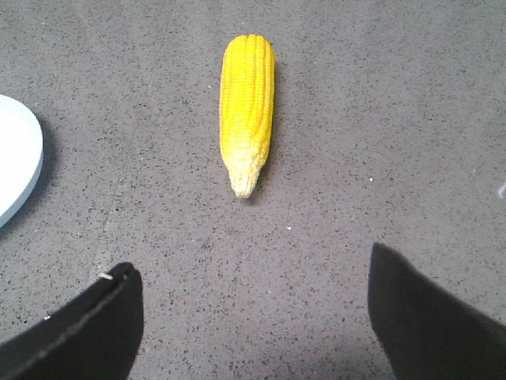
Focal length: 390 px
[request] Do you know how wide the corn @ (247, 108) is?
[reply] Roughly 0.047 metres
